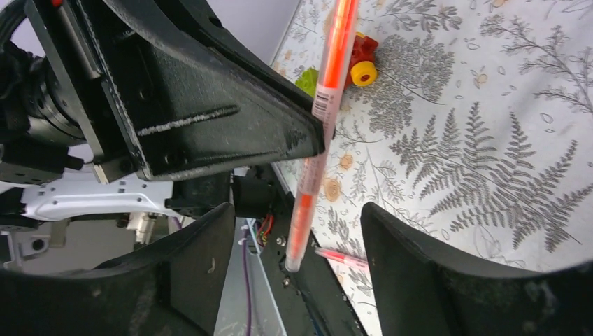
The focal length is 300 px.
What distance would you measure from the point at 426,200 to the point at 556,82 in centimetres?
12.3

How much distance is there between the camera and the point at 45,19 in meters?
0.119

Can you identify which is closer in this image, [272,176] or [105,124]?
[105,124]

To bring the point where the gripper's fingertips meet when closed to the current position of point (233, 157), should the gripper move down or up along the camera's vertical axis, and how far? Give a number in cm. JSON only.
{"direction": "up", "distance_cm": 2.4}

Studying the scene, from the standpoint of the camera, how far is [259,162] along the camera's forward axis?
0.413 ft

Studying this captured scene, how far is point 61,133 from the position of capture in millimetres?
181

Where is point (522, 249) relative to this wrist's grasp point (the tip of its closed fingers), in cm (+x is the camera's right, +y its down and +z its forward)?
(15.1, 3.4, 5.2)

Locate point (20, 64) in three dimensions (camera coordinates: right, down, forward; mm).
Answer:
(-158, -61, 170)

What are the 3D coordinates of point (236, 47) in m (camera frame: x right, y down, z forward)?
(-0.028, -0.055, 0.134)

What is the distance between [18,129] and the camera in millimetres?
191

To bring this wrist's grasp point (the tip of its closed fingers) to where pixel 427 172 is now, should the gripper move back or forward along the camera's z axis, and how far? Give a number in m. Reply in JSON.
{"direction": "forward", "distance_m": 0.119}

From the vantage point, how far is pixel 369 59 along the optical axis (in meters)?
0.333

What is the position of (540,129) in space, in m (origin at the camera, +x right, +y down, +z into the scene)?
(0.164, -0.029, 0.204)

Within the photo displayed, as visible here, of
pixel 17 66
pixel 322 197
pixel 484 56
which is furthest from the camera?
pixel 322 197

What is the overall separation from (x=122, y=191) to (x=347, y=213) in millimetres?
287

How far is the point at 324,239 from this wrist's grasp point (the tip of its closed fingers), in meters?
0.231

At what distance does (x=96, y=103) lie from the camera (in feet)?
0.434

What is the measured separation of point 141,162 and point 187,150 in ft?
0.066

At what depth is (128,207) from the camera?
0.389 meters

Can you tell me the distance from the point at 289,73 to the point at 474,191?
0.366 meters

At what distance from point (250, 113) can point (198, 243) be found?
5.3cm

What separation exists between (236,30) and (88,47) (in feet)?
1.755

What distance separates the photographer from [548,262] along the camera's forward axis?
7.45 inches

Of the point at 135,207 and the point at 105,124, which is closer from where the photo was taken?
the point at 105,124

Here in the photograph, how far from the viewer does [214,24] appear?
14.4cm

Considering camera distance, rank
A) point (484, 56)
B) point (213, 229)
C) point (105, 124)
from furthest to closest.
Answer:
point (484, 56) → point (105, 124) → point (213, 229)

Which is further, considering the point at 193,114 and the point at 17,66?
the point at 17,66
